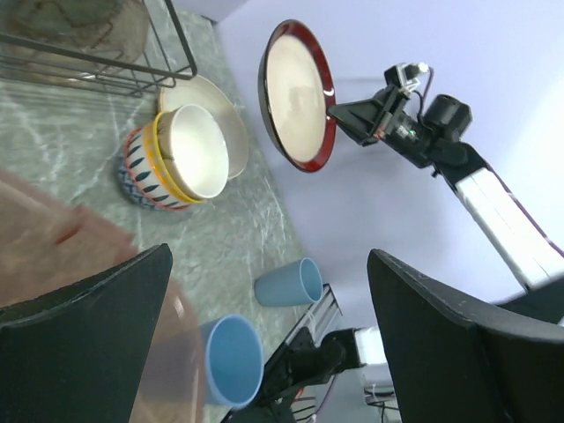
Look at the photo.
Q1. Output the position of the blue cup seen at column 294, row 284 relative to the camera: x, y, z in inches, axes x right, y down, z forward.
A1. (0.9, 4.6, 22.5)

